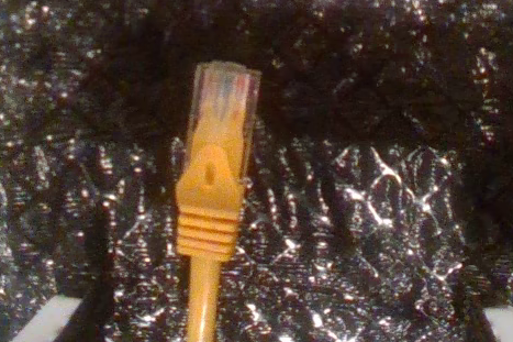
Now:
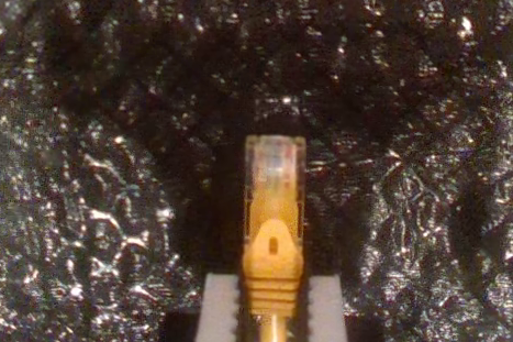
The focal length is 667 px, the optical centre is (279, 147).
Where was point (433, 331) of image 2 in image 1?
[437, 309]
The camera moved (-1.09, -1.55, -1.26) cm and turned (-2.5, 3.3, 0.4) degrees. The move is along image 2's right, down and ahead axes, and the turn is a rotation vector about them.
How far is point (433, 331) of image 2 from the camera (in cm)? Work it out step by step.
Match in image 1: (437, 309)
Lens distortion: small
Without the rotation = (437, 309) rotated by (2.5, -3.3, -0.4) degrees = (397, 276)
Parallax in y = 276 - 331 = -55 px
Pixels from centre = 276 - 147 = 129 px
Depth = (focal length * move down - pixels from centre * move ahead) / parallax = (667 * (-1.55) - 129 * (-1.26)) / (-55) = (-1033.85 - (-162.54)) / (-55) = -871.31 / (-55) = 15.8 cm
